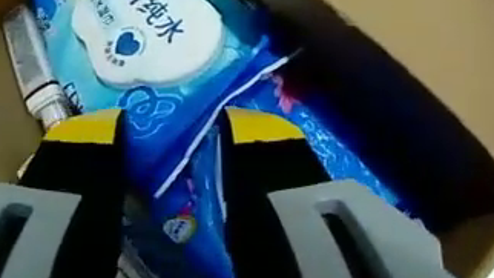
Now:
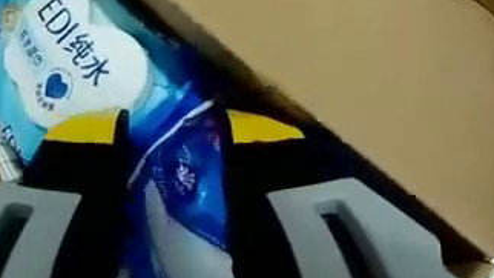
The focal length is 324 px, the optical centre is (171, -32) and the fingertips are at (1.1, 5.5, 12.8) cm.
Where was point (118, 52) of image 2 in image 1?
[193, 14]
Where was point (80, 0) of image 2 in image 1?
out of view
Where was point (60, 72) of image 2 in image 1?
[132, 31]
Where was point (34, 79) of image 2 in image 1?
[104, 37]
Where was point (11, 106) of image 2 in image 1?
[75, 64]
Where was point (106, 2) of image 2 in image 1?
out of view
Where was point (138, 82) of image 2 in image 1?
[211, 43]
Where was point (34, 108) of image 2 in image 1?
[102, 64]
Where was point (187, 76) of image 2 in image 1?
[260, 37]
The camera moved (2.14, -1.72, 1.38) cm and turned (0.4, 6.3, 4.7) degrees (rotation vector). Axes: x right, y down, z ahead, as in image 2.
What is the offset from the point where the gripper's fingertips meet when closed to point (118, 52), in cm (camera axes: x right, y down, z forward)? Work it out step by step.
In image 1: (193, 14)
Lens distortion: small
Corrected for the turn = (193, 14) rotated by (-0.4, -6.3, -4.7) degrees = (161, 16)
Disparity in x = 161 - 118 = 43 px
Pixels from centre = 161 - 171 = -10 px
Depth = (focal length × move right - pixels from centre × move ahead) / disparity = (324 × 2.14 - (-10) × 1.38) / 43 = (693.36 - (-13.8)) / 43 = 707.16 / 43 = 16.4 cm
Right of the camera ≈ -2.8 cm
Down from the camera ≈ 4.4 cm
Offset = (right, down, depth) - fingertips = (-2.8, 4.4, 16.4) - (1.1, 5.5, 12.8) = (-3.9, -1.1, 3.6) cm
Would the fingertips close on that exact spot? no
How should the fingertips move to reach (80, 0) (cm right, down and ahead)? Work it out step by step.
In image 1: out of view, so can't triangulate
Depth by eye ≈ 18.9 cm
Right of the camera ≈ -5.5 cm
Down from the camera ≈ 1.9 cm
Offset = (right, down, depth) - fingertips = (-5.5, 1.9, 18.9) - (1.1, 5.5, 12.8) = (-6.6, -3.6, 6.1) cm
Would the fingertips close on that exact spot? no
